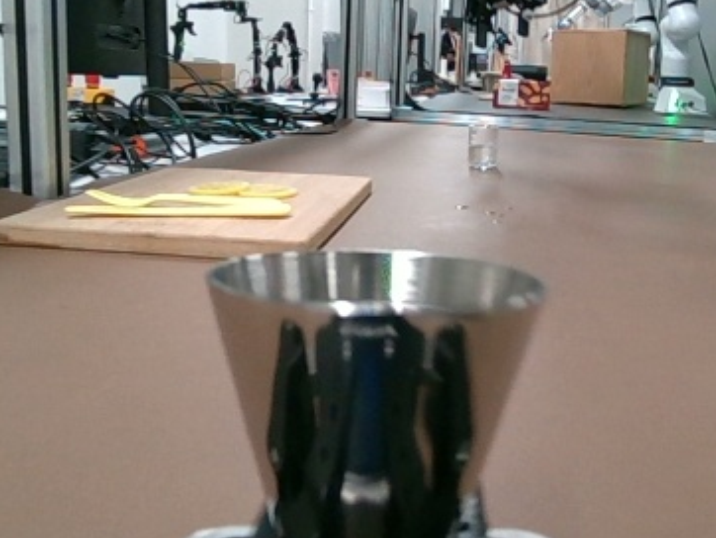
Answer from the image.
Need to know the nearer one: the cone-shaped metal cup @ column 376, row 337 or pixel column 101, row 153.
The cone-shaped metal cup @ column 376, row 337, by the look of it.
How far away does pixel column 402, row 10 sit from the point where this was shot?
94.6 in, roughly.
closer to camera: pixel column 333, row 244 or pixel column 410, row 406?
pixel column 410, row 406
Work out which of pixel column 145, row 18 and pixel column 159, row 523 is closer to the camera.
I'd say pixel column 159, row 523.
How far from the camera would you say pixel column 671, row 531 is?
Pixel column 671, row 531 sits about 9.9 in away.
